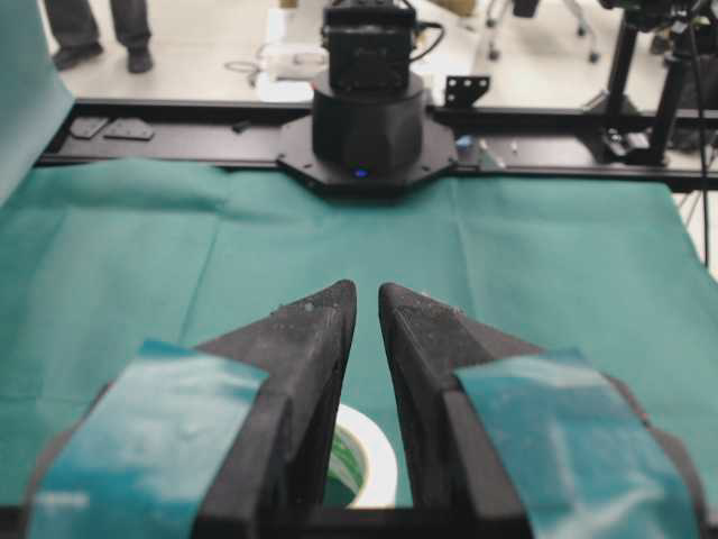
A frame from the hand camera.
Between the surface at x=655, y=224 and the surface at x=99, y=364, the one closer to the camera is the surface at x=99, y=364.
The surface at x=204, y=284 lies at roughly 63 cm from the camera.
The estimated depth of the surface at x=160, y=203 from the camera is 75 cm.
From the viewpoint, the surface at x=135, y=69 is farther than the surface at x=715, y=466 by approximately 253 cm.
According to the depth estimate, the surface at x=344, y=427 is 44 cm from the camera.
